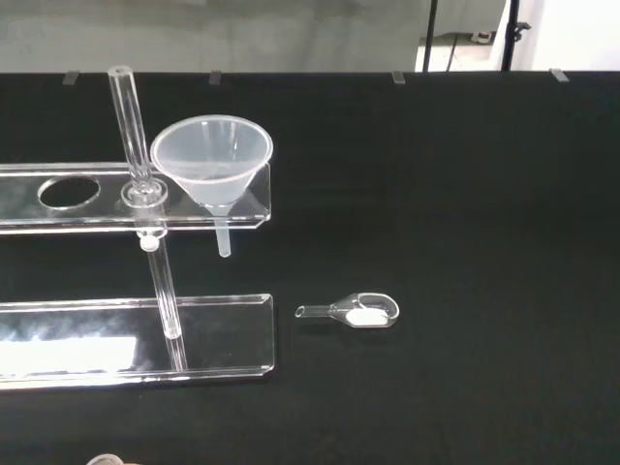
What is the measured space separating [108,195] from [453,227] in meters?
0.425

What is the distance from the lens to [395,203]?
0.757 meters

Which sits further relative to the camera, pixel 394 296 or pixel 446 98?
pixel 446 98

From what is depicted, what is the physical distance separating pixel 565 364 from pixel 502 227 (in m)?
0.203

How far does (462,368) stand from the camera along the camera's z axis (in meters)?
0.573

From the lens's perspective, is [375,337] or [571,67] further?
[571,67]

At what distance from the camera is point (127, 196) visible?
462 mm

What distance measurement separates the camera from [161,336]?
58.6 centimetres

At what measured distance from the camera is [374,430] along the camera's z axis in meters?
0.521

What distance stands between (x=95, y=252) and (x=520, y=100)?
69.7 centimetres

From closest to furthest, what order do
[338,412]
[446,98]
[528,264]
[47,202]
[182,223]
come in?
[182,223] < [47,202] < [338,412] < [528,264] < [446,98]

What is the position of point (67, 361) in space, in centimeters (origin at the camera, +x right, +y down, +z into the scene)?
(-23.0, 12.1, 56.1)

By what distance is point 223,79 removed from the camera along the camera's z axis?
98.2cm

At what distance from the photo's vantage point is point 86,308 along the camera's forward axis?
610mm

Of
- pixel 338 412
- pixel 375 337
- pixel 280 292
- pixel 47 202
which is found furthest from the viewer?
pixel 280 292

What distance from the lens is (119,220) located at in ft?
1.454

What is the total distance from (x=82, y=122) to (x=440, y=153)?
1.705 feet

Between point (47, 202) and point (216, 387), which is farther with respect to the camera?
point (216, 387)

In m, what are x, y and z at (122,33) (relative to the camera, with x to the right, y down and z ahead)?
(-0.409, -0.432, 1.285)

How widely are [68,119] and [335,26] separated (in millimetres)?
675

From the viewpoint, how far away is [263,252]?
682 mm

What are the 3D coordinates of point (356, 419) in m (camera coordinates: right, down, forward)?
(0.038, 0.166, 0.528)
